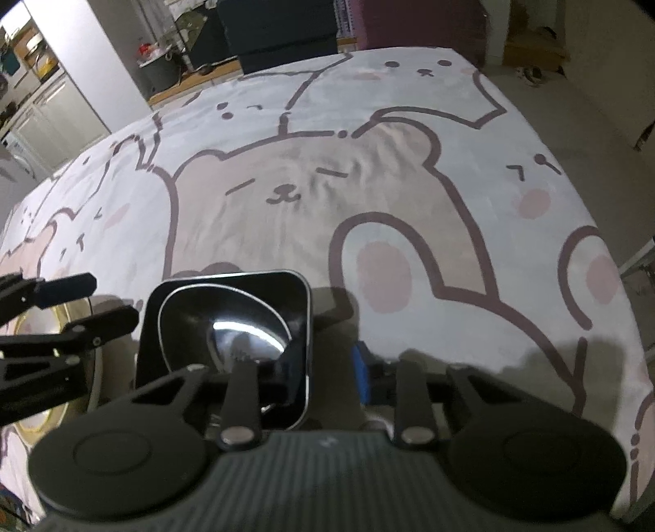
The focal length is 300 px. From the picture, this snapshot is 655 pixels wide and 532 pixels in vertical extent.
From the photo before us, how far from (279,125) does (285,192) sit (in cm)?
12.2

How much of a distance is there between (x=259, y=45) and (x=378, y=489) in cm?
120.6

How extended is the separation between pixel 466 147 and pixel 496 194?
7.0 cm

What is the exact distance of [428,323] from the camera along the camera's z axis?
219mm

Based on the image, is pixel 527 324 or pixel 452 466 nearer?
pixel 452 466

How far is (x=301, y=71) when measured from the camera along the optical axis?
41.5cm

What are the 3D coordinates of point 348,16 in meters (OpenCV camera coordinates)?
(0.121, -1.546, 1.297)

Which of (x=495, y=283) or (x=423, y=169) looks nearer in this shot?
(x=495, y=283)

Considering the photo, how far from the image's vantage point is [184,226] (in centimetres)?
30.6

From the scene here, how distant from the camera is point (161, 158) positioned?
0.379 meters

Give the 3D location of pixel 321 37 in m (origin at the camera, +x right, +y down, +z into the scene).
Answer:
(-0.023, -0.850, 0.826)

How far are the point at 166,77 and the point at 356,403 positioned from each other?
7.544ft

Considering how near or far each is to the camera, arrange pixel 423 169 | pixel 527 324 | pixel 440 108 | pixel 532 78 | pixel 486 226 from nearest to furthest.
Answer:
pixel 527 324
pixel 486 226
pixel 423 169
pixel 440 108
pixel 532 78

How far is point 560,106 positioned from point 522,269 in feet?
7.078

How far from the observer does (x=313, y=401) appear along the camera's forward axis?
0.686 feet

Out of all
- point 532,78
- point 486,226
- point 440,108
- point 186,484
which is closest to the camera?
point 186,484

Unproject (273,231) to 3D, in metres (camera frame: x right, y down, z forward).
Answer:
(-0.050, -0.044, 0.280)

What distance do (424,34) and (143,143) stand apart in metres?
1.717

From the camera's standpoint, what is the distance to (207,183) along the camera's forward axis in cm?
33.0

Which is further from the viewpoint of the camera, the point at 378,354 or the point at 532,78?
the point at 532,78

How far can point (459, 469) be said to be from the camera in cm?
4.4

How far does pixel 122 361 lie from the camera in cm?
24.9

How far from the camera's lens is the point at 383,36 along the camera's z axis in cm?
128.5
